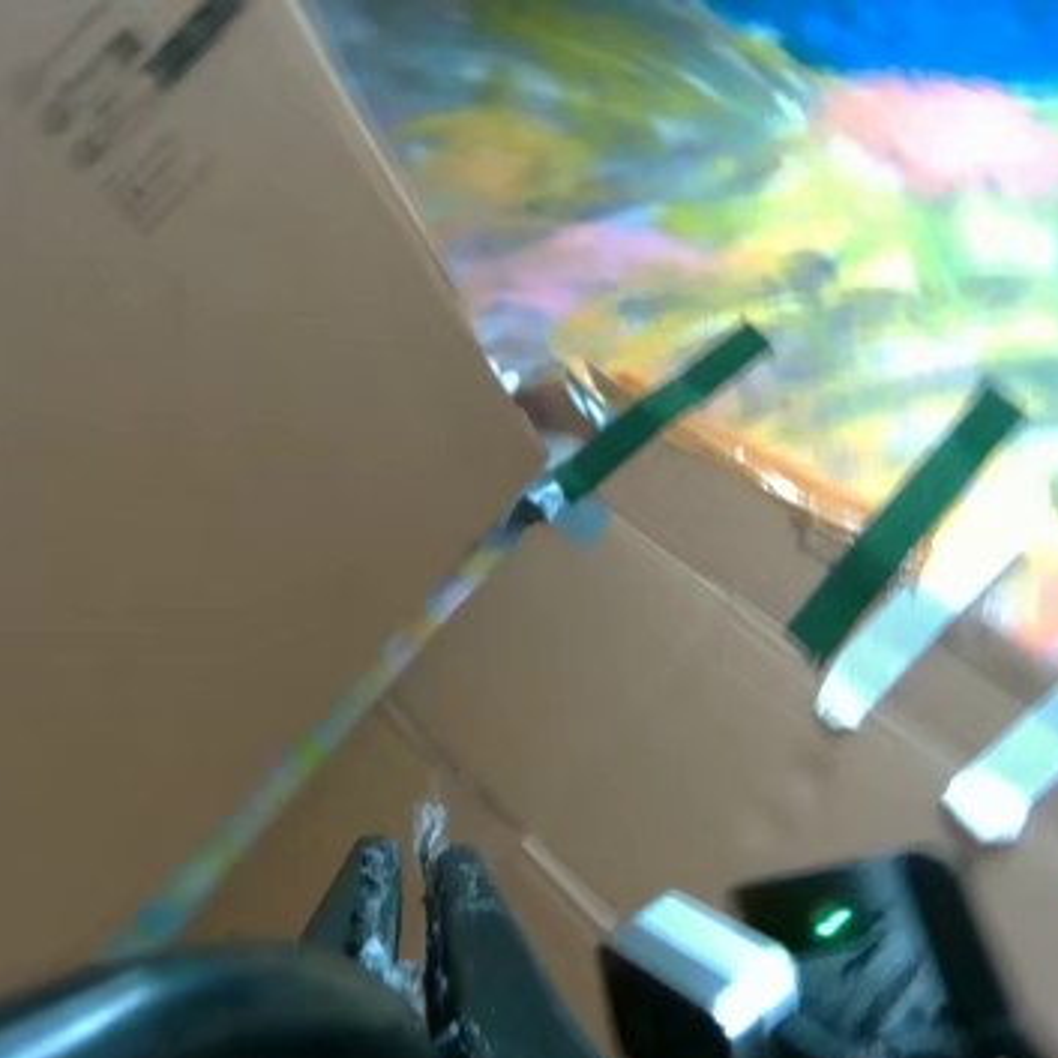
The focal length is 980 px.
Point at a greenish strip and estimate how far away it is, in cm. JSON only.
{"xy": [909, 520], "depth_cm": 91.1}
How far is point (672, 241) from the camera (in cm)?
112.8
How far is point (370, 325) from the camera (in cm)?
70.9
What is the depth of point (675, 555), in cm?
97.3
